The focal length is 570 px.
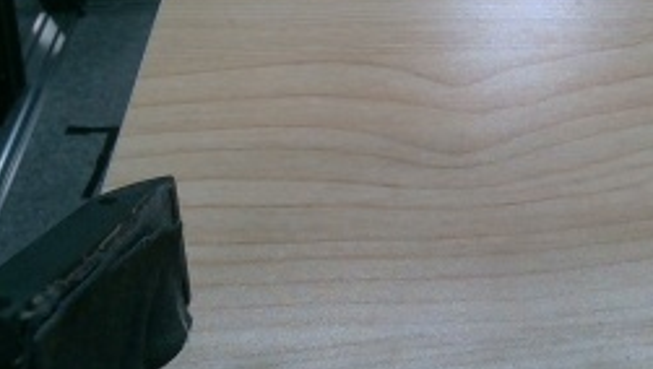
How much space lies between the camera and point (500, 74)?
156 millimetres

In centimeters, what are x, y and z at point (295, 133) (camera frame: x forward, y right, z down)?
(15.1, -0.8, -1.3)

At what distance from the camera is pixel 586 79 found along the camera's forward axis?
152mm

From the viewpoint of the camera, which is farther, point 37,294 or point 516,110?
point 516,110

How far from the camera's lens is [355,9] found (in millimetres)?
180

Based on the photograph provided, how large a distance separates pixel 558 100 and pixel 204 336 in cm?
10.7

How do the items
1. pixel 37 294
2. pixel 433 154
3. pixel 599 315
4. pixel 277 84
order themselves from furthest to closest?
pixel 277 84, pixel 433 154, pixel 599 315, pixel 37 294

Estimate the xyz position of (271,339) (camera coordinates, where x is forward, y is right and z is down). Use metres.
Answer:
(0.117, -0.011, 0.032)

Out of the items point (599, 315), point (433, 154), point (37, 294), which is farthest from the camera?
point (433, 154)

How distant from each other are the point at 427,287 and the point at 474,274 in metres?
0.011

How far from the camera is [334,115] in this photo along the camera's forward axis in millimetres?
153

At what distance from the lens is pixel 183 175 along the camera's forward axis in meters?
0.146

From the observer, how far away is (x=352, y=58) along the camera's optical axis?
0.545ft

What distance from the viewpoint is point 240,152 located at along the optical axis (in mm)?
149

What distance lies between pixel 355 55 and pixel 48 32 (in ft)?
3.365

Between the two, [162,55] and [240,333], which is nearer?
[240,333]

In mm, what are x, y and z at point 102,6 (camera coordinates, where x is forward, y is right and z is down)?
(1133, -418, -338)

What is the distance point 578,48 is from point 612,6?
0.082 feet

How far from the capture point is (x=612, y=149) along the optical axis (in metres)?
0.136

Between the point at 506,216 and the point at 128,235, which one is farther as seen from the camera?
the point at 506,216

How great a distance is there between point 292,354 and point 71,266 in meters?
0.057

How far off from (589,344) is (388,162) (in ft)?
0.206

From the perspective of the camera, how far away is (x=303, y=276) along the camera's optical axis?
0.125 metres
